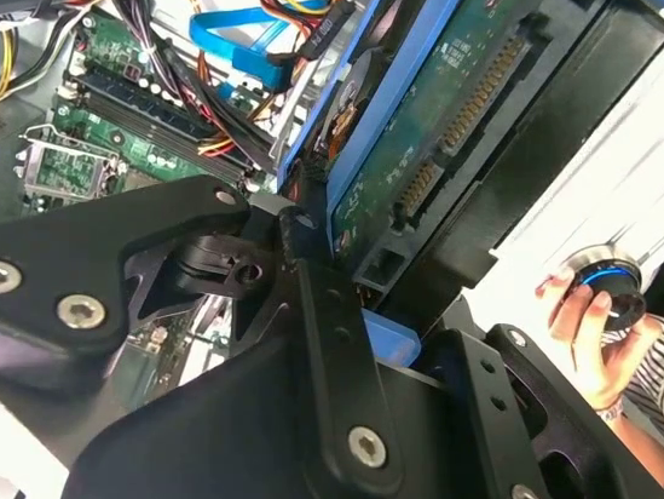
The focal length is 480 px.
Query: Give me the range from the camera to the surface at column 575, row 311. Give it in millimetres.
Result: ~424 mm.
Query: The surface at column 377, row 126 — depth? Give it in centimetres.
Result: ~12.4 cm.
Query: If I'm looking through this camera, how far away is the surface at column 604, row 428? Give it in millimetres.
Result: ~98 mm.
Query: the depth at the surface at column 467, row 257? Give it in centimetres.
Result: ~10.5 cm.
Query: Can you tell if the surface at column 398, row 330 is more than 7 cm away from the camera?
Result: Yes.
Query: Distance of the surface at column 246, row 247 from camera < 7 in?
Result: Yes.
